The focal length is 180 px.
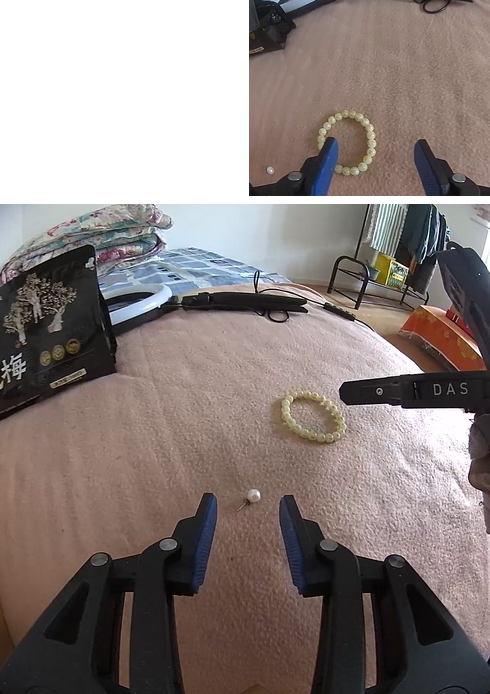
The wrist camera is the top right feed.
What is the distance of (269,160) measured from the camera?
0.180 meters

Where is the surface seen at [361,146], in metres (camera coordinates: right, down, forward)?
(-0.008, 0.044, 0.161)

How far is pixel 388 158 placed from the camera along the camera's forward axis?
150mm

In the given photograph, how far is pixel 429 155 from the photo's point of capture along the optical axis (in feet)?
0.301

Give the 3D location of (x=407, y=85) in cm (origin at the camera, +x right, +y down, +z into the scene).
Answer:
(3.8, -1.2, 18.1)

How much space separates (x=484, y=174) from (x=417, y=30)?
0.183 metres

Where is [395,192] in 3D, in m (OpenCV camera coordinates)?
(0.021, 0.077, 0.134)

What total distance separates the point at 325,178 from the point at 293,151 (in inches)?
4.16

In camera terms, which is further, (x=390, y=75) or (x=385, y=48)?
(x=385, y=48)

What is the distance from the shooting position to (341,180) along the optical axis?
15.0cm

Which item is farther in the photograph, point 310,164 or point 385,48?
point 385,48

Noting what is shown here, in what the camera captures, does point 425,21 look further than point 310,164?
Yes

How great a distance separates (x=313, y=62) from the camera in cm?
24.0

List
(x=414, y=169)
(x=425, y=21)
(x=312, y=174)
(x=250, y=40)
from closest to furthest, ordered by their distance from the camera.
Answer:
(x=312, y=174)
(x=414, y=169)
(x=425, y=21)
(x=250, y=40)

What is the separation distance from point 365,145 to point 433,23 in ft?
0.574

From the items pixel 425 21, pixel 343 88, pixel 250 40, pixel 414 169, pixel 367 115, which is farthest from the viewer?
pixel 250 40

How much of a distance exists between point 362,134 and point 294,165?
80 mm

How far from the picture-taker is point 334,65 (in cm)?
22.5

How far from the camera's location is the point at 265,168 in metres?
0.176

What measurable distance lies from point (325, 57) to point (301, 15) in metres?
0.160

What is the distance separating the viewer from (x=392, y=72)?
0.196 metres

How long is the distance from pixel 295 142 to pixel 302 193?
123 millimetres

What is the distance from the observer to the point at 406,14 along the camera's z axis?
24.0cm
